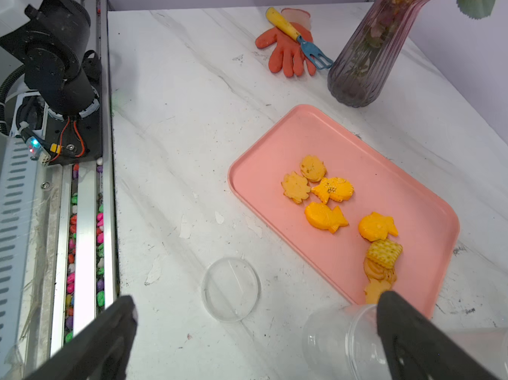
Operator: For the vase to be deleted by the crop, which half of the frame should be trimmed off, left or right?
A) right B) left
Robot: A)
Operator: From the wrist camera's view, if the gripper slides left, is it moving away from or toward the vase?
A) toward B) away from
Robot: B)
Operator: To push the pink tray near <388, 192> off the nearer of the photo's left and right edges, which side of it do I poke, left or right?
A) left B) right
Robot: A)
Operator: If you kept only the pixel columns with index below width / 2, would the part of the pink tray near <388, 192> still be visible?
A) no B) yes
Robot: A)
